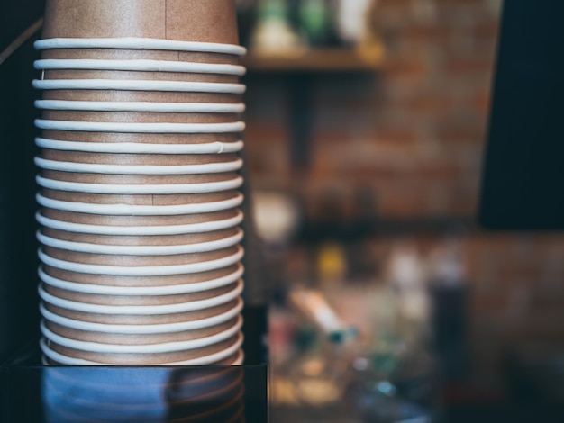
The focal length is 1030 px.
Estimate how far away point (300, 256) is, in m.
1.639
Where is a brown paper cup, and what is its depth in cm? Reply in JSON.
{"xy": [141, 199], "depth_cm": 45.0}
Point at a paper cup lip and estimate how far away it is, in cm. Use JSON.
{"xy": [140, 44], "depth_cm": 44.2}
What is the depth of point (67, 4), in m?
0.452
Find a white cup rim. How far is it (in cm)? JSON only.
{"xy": [138, 66], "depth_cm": 44.2}
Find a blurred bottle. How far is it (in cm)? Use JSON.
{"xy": [449, 310], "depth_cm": 158.5}
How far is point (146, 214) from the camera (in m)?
0.449
